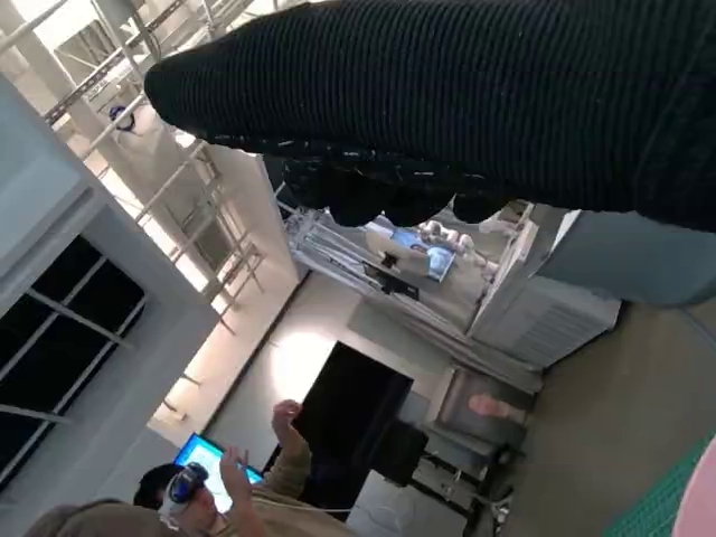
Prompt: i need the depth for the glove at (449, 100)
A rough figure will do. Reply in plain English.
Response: Looking through the camera, the glove at (449, 100) is about 6 cm away.

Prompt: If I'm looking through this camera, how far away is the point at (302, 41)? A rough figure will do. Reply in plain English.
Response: The camera is separated from the point at (302, 41) by 7 cm.

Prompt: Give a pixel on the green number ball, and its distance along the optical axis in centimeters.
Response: I'd need a view that shows the green number ball, and this one doesn't.

